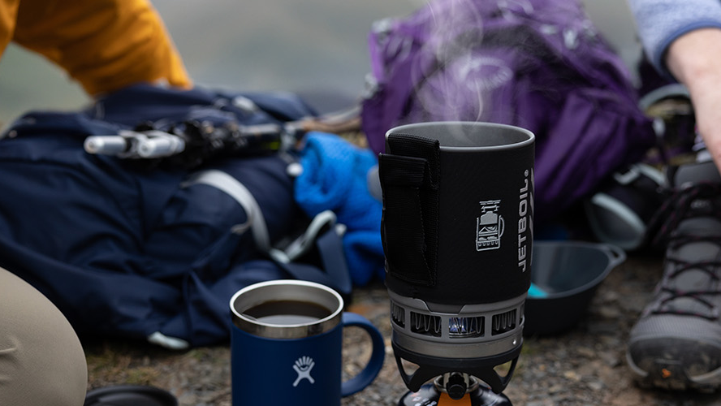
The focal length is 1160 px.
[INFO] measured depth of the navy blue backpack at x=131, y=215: 109 centimeters
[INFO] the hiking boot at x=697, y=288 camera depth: 100 centimeters
